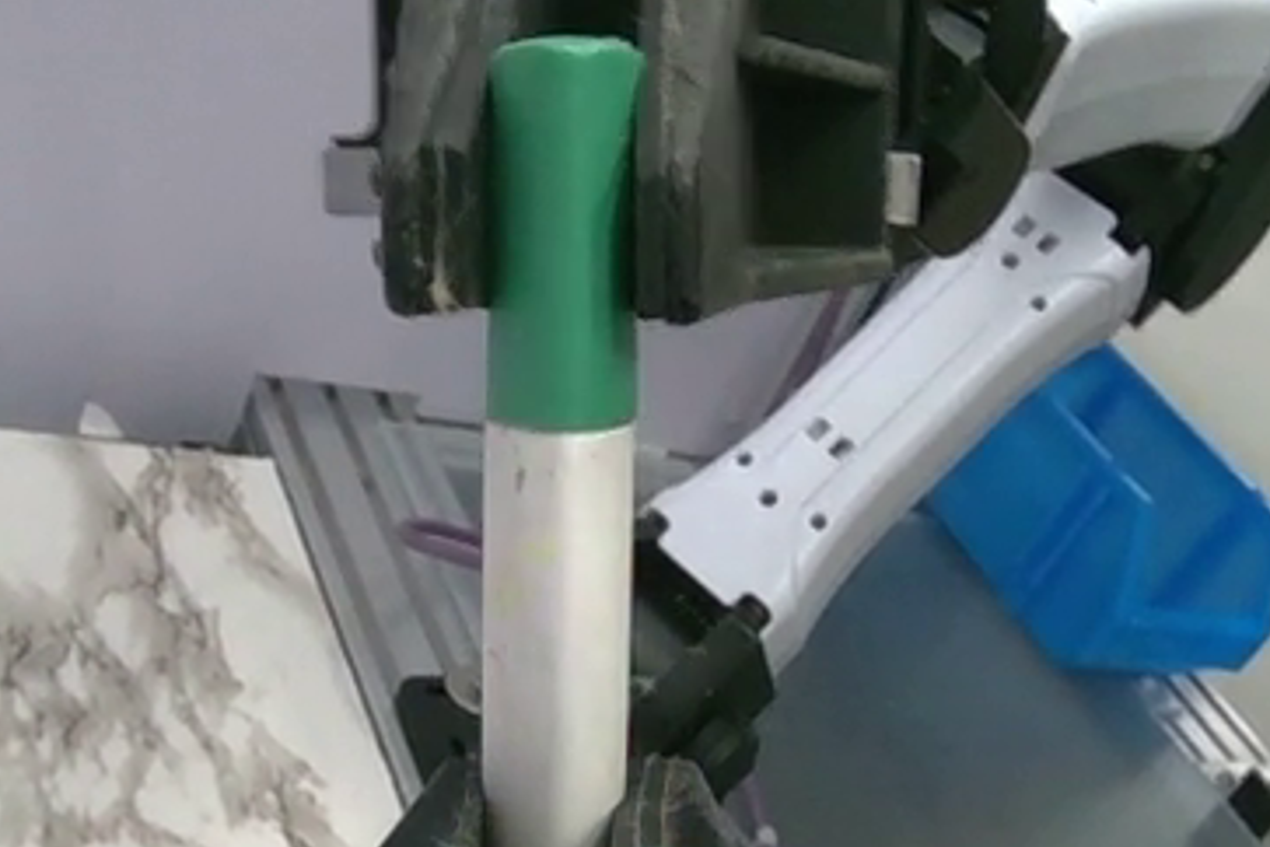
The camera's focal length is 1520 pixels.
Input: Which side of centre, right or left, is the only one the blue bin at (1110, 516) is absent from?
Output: Left
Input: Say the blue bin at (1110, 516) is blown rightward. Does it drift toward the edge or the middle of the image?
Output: The edge
